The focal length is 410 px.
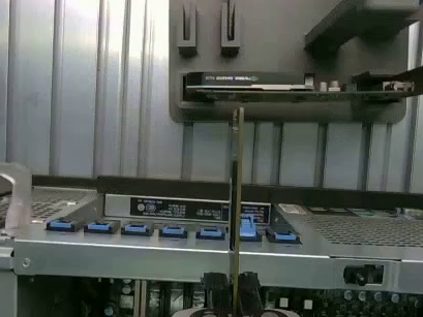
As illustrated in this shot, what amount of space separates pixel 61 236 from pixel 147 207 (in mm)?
142

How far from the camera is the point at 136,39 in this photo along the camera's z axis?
13.98 inches

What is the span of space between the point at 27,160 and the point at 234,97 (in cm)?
19.4

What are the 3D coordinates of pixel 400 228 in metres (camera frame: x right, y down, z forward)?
(0.129, 0.048, 0.276)

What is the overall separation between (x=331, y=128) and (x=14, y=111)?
0.282 metres

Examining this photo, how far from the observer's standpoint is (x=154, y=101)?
1.175 feet

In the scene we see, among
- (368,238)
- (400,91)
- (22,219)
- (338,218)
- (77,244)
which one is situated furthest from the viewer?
(338,218)

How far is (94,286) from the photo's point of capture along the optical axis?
30.3cm

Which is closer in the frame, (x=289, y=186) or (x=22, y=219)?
(x=22, y=219)

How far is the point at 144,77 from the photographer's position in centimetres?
35.7

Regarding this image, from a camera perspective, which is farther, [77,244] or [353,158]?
[353,158]

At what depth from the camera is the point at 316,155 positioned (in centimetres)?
36.5

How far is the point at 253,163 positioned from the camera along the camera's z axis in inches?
14.35

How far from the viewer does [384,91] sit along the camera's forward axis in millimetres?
281

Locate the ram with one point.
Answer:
(236,199)

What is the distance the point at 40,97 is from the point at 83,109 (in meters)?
0.039

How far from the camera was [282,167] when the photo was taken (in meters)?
0.365

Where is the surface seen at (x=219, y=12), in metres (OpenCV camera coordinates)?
(0.007, -0.124, 0.347)
